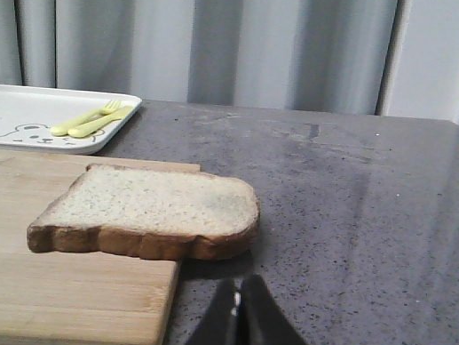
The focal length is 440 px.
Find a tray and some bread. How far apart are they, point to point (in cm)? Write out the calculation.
Tray: at (12, 116), depth ≈ 56.8 cm
Bread: at (119, 210), depth ≈ 28.6 cm
Gap in the image plane ≈ 23.7 cm
Depth gap = 56.8 - 28.6 = 28.2 cm
Total distance = sqrt(gap in the image plane^2 + depth gap^2) = sqrt(23.7^2 + 28.2^2) = 36.8 cm
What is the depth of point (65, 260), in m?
0.259
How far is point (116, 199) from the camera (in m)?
0.301
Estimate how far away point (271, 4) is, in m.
0.711
